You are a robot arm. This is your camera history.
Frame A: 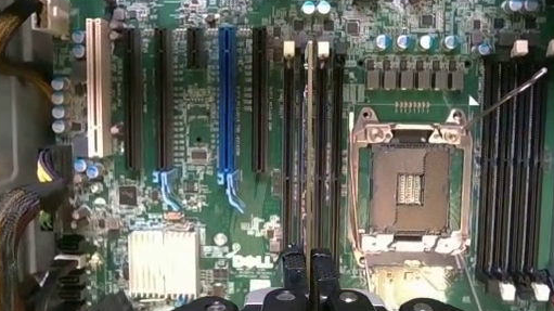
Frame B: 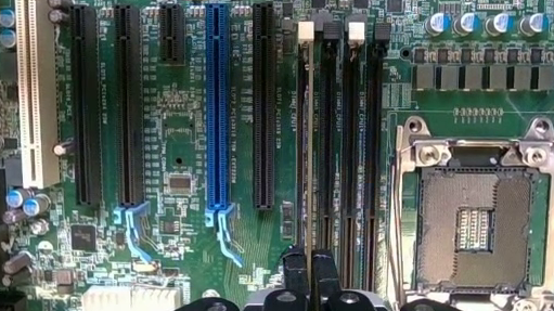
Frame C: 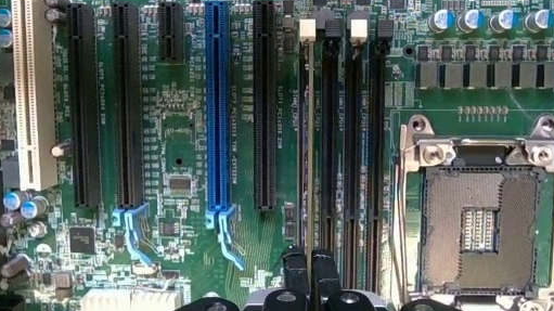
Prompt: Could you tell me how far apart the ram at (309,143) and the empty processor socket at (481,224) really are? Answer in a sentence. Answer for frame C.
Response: It's about 0.09 m.

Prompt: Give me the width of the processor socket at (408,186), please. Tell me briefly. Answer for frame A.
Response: Around 0.08 m across.

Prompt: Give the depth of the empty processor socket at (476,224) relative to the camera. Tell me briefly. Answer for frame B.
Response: Roughly 0.19 m.

